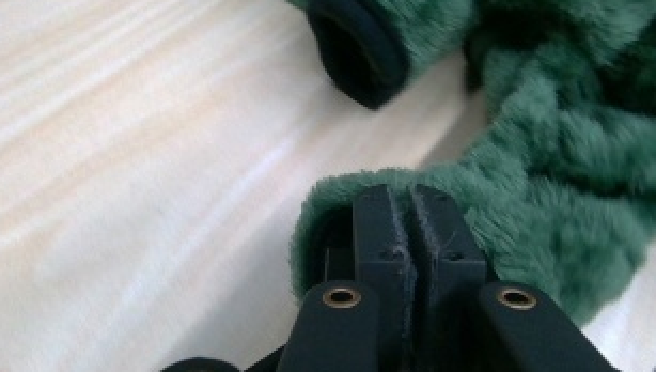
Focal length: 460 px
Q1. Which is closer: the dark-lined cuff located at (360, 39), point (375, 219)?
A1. Looks like point (375, 219).

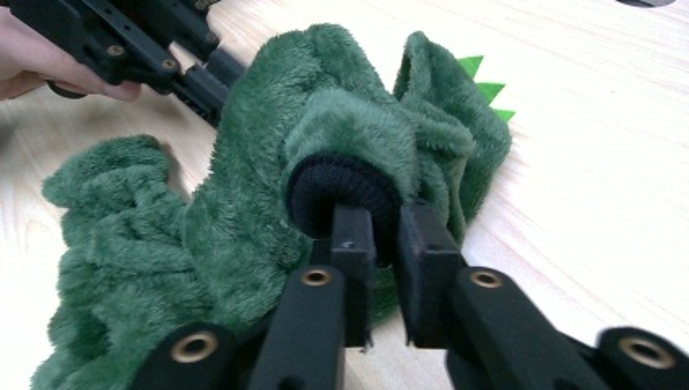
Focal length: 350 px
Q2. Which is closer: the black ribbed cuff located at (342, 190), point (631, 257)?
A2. Looks like the black ribbed cuff located at (342, 190).

